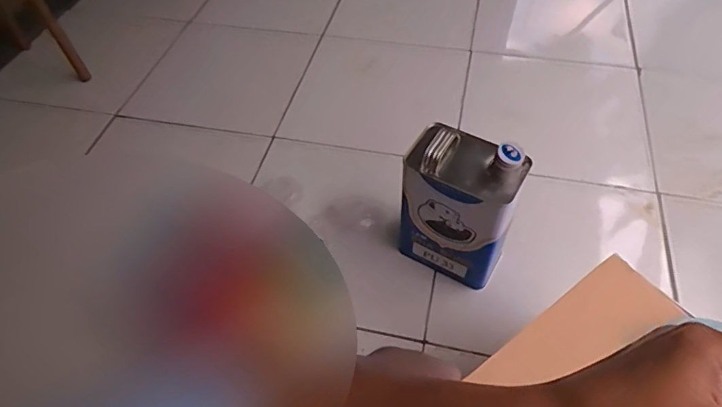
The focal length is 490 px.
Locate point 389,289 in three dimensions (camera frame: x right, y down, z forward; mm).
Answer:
(53, 161, 924)

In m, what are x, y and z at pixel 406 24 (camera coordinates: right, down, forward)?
(0.125, -0.493, 1.356)

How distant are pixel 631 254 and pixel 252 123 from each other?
103.2 cm

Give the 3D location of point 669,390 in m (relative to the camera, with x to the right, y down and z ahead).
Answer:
(0.129, 0.078, 0.205)

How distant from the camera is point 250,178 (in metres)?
1.027

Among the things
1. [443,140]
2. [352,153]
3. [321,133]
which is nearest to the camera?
[443,140]

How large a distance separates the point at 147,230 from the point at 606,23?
1.601 m

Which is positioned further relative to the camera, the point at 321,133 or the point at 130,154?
the point at 321,133

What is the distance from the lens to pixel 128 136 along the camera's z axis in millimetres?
1110

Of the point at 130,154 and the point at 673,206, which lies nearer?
the point at 673,206

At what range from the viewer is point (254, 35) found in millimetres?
1268

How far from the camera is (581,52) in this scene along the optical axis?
5.765ft

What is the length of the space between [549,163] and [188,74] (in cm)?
96.1

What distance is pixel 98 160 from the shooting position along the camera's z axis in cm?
113.6

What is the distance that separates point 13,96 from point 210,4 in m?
0.543

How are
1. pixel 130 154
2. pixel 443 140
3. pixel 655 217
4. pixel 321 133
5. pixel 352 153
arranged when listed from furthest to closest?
pixel 321 133
pixel 130 154
pixel 352 153
pixel 655 217
pixel 443 140

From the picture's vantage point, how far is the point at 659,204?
91.9 cm

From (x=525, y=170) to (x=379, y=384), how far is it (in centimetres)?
47.2

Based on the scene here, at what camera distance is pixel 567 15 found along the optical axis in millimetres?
1667

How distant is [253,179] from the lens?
1.008 metres

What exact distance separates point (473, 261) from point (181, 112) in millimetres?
886

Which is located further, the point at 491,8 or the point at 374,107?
the point at 491,8

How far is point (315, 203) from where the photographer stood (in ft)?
3.057
